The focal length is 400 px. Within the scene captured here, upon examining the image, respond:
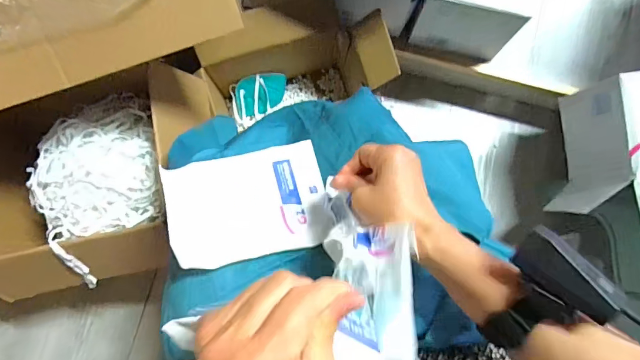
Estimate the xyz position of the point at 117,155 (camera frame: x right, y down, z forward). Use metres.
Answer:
(-0.328, -0.041, 0.645)

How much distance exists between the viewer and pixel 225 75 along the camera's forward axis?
85.1 cm

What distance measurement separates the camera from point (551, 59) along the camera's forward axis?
32.81 inches

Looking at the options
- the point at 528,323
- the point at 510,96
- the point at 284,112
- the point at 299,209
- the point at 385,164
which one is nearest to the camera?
the point at 528,323

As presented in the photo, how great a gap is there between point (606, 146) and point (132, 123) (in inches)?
32.24

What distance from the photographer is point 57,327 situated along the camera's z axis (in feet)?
2.913

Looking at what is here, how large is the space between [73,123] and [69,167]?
7.0cm

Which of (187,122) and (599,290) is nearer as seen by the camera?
(599,290)

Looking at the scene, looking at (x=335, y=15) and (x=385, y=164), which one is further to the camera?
(x=335, y=15)

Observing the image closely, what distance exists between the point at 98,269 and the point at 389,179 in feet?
1.823

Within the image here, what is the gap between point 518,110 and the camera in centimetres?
89.6

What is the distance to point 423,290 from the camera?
38.8cm

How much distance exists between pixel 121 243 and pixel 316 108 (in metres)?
0.408

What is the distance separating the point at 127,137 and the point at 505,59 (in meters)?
0.781

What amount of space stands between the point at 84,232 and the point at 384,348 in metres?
0.561

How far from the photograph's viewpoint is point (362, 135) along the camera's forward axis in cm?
47.0

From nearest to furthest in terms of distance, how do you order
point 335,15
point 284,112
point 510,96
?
point 284,112 → point 335,15 → point 510,96

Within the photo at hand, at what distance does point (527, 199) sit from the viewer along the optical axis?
35.68 inches

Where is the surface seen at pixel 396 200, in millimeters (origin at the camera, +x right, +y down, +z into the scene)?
(68, 18, 354)

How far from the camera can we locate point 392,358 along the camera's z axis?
0.987 ft

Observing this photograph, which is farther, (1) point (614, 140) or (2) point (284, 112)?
(1) point (614, 140)

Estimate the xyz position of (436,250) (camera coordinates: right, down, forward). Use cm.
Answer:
(9.7, 5.9, 33.0)

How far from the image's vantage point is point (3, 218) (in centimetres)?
72.6
